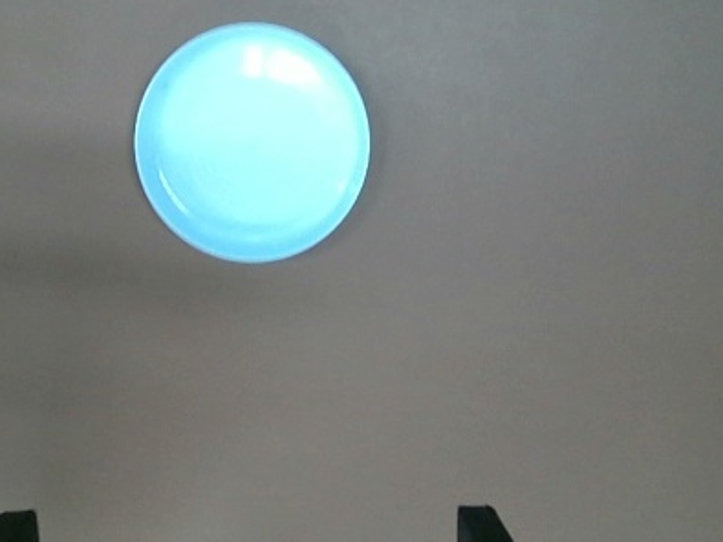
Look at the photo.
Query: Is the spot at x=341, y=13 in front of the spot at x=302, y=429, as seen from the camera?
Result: yes
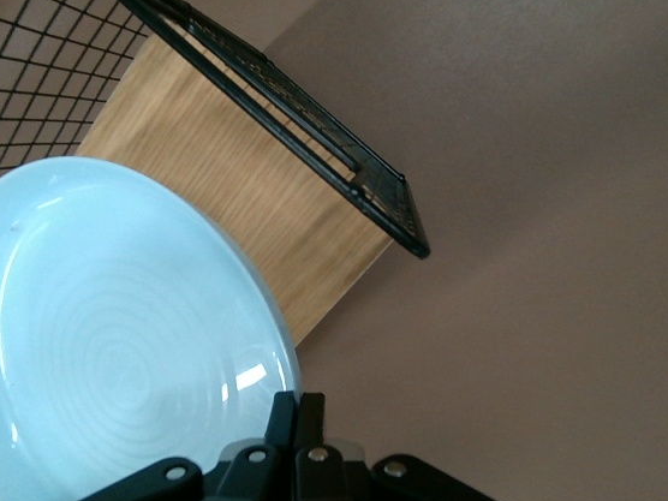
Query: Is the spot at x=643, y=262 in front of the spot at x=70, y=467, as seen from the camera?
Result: no
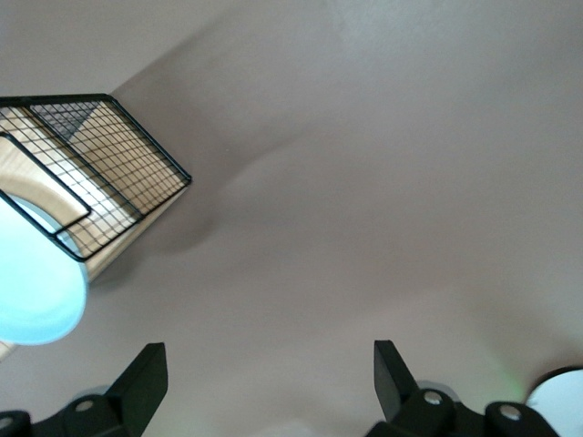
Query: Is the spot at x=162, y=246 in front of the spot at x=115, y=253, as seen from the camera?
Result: no
